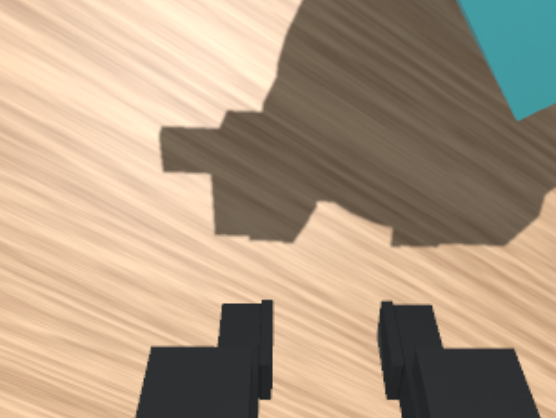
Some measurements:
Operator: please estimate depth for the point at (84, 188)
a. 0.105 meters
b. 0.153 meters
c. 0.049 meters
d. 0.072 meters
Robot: b.
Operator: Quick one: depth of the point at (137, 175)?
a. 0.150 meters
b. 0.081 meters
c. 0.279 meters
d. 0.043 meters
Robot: a.
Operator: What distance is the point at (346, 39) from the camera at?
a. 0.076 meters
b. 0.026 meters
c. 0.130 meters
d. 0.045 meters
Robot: c.
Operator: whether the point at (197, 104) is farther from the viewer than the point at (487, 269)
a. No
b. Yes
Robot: a.
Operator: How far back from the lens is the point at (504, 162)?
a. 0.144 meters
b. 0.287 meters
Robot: a.
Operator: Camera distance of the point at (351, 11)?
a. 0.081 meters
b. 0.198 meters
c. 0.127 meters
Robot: c.
